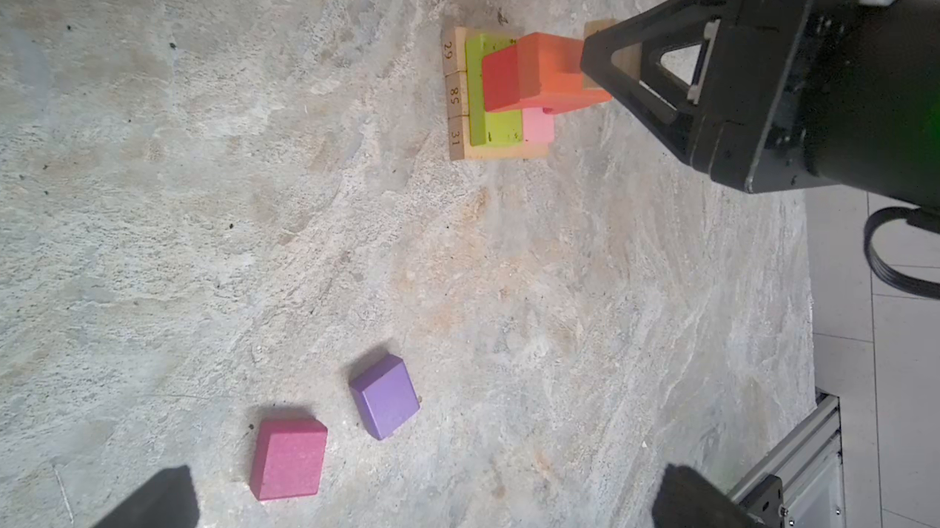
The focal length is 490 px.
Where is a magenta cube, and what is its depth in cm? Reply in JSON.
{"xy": [289, 458], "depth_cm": 23.6}
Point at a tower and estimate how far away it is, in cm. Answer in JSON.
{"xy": [515, 81], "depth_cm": 27.4}
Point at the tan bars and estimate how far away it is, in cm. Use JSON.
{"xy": [456, 92], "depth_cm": 30.5}
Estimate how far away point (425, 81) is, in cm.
29.9
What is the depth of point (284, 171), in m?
0.250
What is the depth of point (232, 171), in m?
0.236
